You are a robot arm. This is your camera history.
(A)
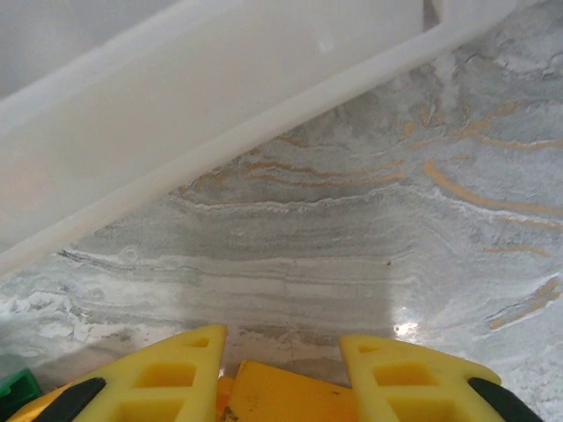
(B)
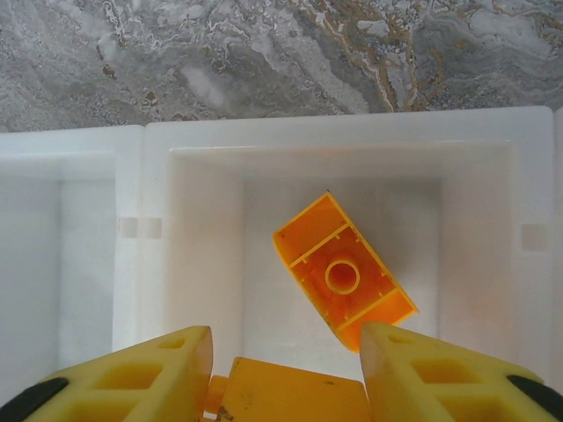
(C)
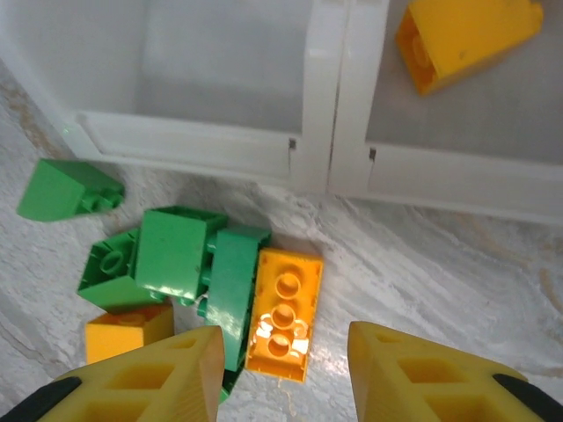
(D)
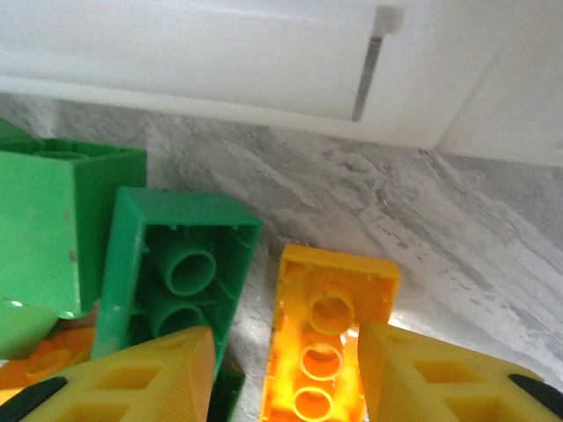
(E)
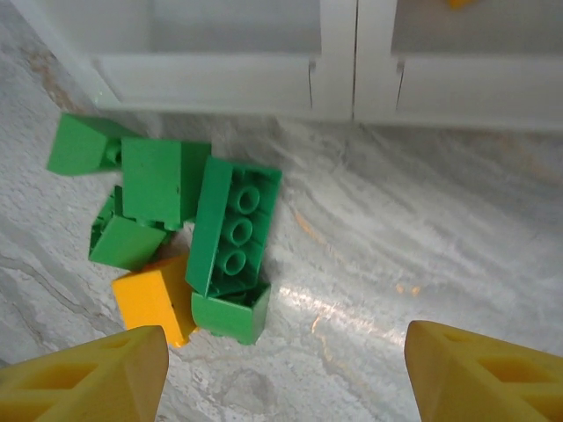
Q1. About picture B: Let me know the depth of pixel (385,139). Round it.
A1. Roughly 4 in

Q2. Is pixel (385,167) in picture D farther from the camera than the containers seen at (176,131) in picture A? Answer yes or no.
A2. Yes

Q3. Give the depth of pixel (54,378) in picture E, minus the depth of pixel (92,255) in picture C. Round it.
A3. -4 in

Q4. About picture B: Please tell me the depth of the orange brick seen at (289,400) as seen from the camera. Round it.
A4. Roughly 4 in

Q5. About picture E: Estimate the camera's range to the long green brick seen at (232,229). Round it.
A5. Roughly 6 in

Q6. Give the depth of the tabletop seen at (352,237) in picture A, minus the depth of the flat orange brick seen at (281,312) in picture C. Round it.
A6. -3 in

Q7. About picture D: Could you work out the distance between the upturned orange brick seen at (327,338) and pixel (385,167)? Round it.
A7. Roughly 2 in

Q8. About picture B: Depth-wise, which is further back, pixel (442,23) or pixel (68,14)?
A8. Pixel (68,14)

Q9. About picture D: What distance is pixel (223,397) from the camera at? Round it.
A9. Roughly 5 in

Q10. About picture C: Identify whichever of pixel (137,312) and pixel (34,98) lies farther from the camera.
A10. Pixel (137,312)

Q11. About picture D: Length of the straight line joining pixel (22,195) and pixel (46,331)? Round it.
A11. Roughly 2 in

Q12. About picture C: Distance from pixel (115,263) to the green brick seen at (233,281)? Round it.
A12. Roughly 3 in

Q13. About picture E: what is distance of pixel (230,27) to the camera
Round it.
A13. Roughly 7 in

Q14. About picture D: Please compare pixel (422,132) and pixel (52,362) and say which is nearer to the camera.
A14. Pixel (422,132)

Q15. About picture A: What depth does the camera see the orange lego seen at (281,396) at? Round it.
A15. Roughly 3 in

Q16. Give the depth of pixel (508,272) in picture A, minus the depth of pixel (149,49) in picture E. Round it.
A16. -3 in

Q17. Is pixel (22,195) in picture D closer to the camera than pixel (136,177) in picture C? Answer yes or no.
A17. Yes

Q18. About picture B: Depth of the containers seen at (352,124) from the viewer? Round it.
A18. Roughly 4 in

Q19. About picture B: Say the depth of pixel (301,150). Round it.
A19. Roughly 4 in

